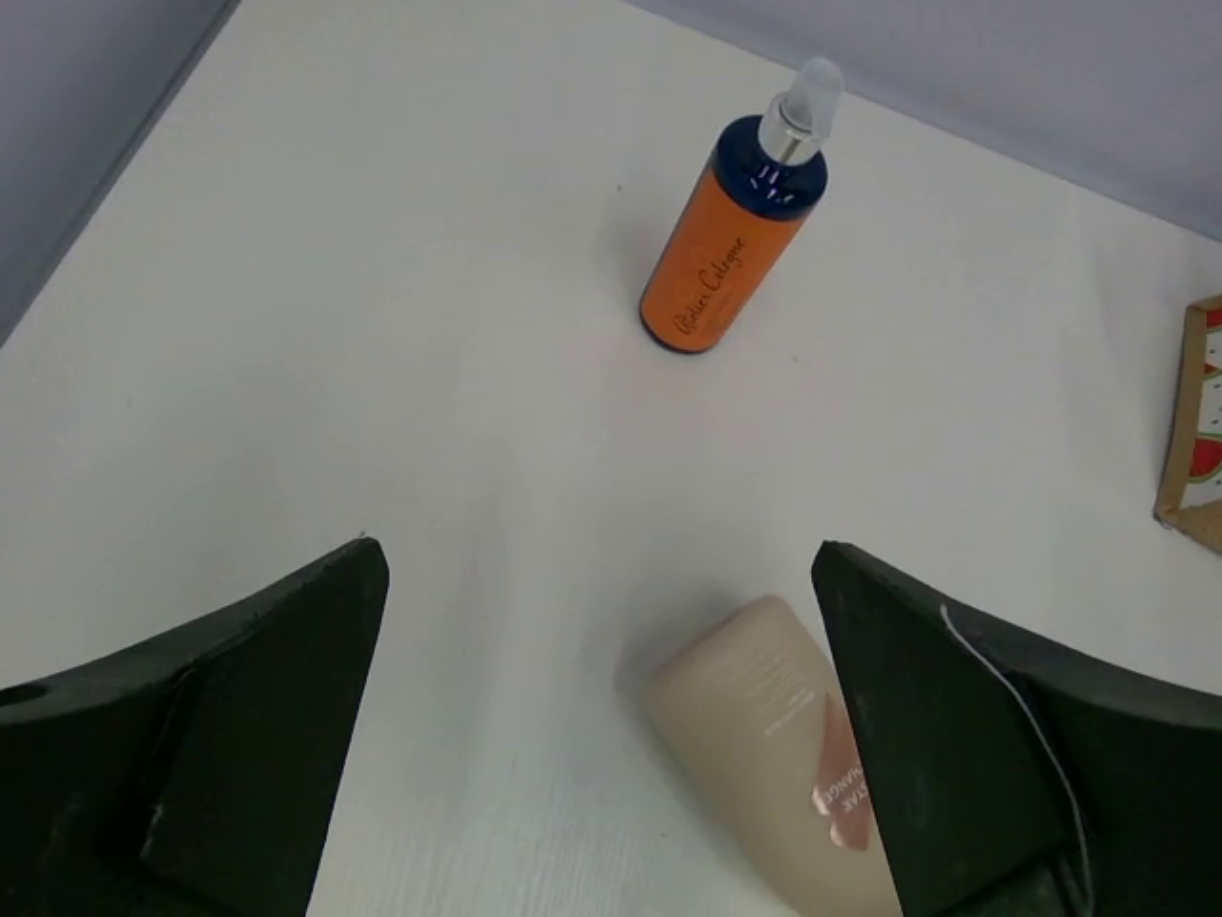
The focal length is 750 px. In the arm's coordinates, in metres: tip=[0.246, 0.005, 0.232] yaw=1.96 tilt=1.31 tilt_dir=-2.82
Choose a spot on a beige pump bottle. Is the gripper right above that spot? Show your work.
Beige pump bottle: pixel (749, 711)
Spot straight below the gripper: (487, 701)
Offset right in the picture: about 0.105 m
Offset up in the picture: about -0.006 m
Picture right, in the arm's axes = (cos(yaw), sin(yaw)) = (cos(1.96), sin(1.96)) = (-0.379, 0.925)
Picture up, in the arm's axes = (-sin(yaw), cos(yaw)) = (-0.925, -0.379)
Move = offset right * picture right + offset up * picture up = 0.105 * (-0.379, 0.925) + (-0.006) * (-0.925, -0.379) = (-0.034, 0.099) m
Goal = tip + move = (0.246, 0.005) + (-0.034, 0.099) = (0.212, 0.104) m
Length of the move = sqrt((-0.034)^2 + 0.099^2) = 0.105 m
Lined up (within 0.02 m)? 0.105 >= 0.02, so no
